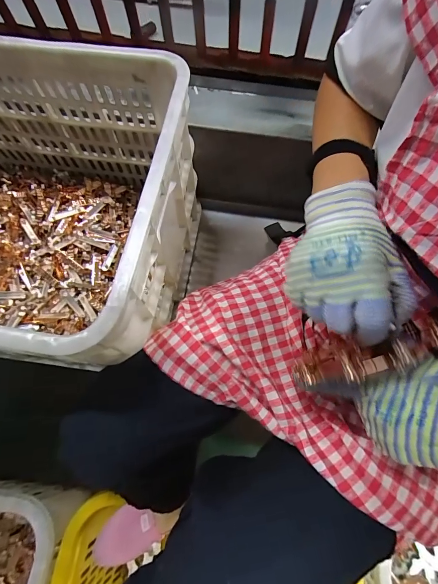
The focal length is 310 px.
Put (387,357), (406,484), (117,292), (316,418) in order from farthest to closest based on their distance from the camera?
1. (316,418)
2. (406,484)
3. (117,292)
4. (387,357)

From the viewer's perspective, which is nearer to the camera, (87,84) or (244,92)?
(87,84)

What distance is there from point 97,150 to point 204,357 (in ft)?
1.288

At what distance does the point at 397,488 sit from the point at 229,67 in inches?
21.93

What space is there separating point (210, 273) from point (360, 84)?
1.158 feet

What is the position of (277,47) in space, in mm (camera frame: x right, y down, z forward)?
(88, -367, 432)

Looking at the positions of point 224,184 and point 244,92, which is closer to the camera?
point 244,92

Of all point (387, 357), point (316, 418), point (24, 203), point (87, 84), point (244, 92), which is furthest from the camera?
point (24, 203)

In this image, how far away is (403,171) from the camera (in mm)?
236

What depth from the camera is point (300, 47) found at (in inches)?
16.79

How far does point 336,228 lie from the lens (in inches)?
9.67

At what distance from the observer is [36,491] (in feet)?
2.885

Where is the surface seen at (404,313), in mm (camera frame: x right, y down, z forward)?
(141, 15, 234)

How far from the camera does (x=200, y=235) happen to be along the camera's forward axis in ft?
1.873

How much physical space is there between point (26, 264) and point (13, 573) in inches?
33.41

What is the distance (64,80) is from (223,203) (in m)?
0.310

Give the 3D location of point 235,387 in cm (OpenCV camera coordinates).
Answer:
(1.7, 9.1, 31.8)

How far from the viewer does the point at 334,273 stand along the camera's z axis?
8.88 inches

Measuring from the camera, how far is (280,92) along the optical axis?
0.455 metres

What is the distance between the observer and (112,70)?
1.167 ft

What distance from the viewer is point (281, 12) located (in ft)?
1.258

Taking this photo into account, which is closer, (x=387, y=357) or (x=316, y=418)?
(x=387, y=357)

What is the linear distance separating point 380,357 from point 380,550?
0.641ft
